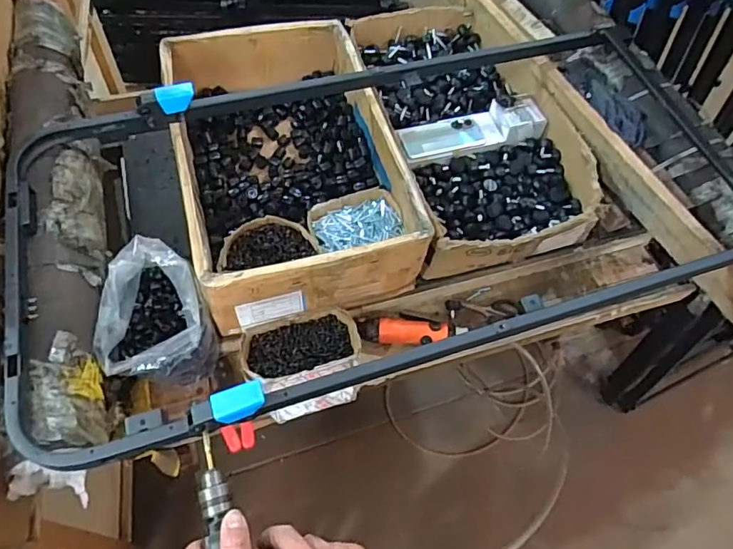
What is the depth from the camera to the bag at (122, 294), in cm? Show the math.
Opposite edges: (157, 239), (157, 383)
Real size across the view: about 21.3 cm
Apparent size = 383 - 239 = 144 px
Focal length: about 540 px
Depth = focal length * real size / apparent size = 540 * 21.3 / 144 = 79.9 cm
